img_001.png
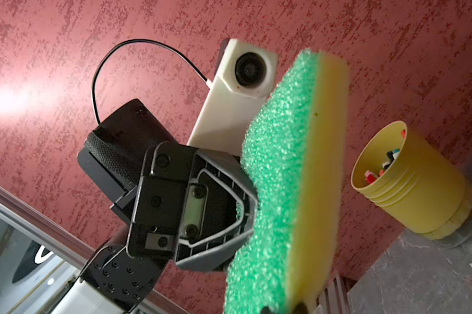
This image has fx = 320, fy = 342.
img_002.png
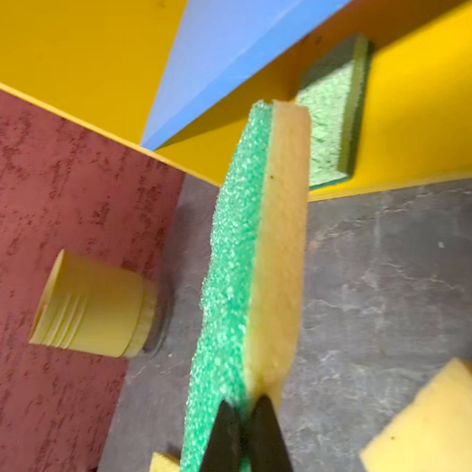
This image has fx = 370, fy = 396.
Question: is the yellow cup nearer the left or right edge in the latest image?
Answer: left

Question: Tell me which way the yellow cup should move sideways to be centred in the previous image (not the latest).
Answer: left

